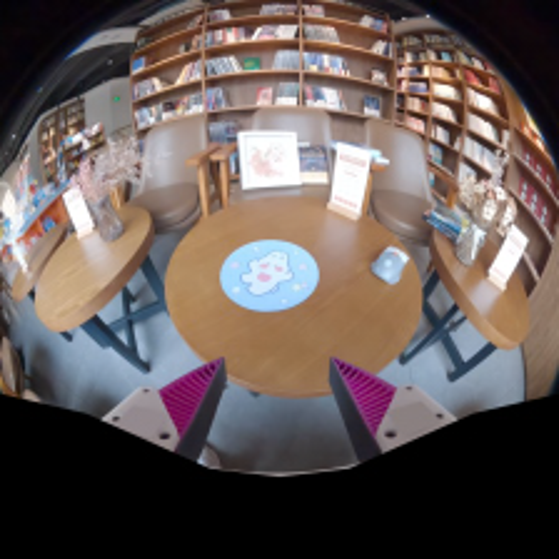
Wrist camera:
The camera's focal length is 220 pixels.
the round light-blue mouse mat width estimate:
201 millimeters
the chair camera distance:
956 millimeters
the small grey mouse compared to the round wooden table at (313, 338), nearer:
The round wooden table
